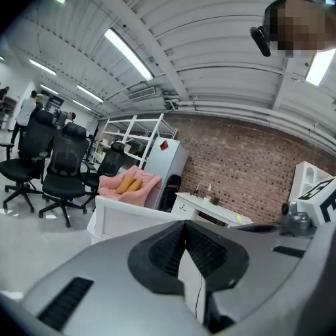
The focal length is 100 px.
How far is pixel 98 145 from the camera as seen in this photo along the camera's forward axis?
372.9cm

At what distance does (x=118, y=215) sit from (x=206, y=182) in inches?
67.53

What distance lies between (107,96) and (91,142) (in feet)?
6.921

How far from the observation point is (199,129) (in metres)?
2.139

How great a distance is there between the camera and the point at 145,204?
5.556ft

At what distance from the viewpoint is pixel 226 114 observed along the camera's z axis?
1672mm

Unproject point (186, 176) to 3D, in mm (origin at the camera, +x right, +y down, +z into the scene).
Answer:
(380, 189, 2072)

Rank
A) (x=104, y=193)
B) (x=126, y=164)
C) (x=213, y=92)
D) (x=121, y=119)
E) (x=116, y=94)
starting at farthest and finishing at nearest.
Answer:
1. (x=121, y=119)
2. (x=116, y=94)
3. (x=126, y=164)
4. (x=213, y=92)
5. (x=104, y=193)

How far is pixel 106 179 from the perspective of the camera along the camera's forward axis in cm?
138.1

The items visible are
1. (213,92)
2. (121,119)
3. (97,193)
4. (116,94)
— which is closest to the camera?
(97,193)

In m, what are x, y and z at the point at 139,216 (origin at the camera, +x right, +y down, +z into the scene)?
(-0.122, 0.206, 0.397)

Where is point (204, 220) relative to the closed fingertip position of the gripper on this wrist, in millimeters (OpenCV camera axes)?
(603, 896, 1457)

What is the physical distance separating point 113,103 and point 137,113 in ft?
6.790

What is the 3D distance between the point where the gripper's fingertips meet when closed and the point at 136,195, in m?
1.255

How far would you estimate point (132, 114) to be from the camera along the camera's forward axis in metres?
3.801

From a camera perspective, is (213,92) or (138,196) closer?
(138,196)

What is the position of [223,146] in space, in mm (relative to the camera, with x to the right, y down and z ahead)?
(1094, -434, 1763)

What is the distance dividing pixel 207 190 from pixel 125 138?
229.7 centimetres

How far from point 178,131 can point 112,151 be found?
1.597 meters

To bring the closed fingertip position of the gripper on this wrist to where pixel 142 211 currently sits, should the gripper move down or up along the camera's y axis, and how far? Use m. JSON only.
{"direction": "down", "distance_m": 0.124}

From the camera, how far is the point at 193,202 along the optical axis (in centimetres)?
131.7

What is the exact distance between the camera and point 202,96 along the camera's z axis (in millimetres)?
2025

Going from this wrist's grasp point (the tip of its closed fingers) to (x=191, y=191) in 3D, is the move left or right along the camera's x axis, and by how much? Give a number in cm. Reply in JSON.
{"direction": "right", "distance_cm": 44.0}

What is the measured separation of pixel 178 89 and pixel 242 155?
1984mm

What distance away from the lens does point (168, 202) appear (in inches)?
69.05

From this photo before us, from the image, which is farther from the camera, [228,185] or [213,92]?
[213,92]

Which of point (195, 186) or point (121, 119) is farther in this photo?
point (121, 119)
